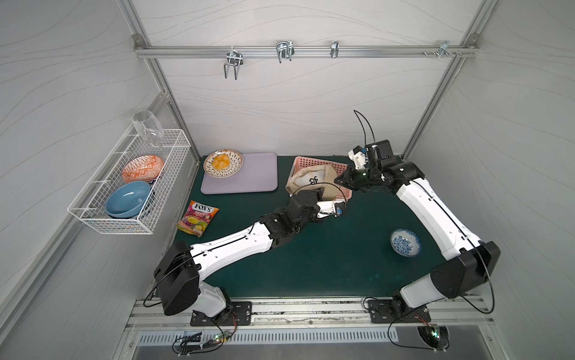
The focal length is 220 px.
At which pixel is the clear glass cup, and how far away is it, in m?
(151, 130), 0.697 m
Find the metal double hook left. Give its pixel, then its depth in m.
(235, 58), 0.798 m
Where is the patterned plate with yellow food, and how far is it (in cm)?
(219, 163), 115.5 cm
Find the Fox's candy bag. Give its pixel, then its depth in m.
(198, 214), 0.982 m
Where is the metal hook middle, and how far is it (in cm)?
(288, 49), 76.9 cm
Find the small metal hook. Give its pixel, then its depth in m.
(334, 50), 0.798 m
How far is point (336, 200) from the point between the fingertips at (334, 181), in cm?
13.5
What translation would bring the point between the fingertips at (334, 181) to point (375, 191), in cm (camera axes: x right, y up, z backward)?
10.3, -2.8, 11.4
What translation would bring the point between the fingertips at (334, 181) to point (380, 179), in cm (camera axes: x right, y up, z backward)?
8.1, 1.0, 20.9
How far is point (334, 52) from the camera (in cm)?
79.4
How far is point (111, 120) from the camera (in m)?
0.682
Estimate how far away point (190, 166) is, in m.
1.218
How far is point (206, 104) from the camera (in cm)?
101.0
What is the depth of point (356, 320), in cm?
74.2
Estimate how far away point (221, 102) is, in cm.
100.4
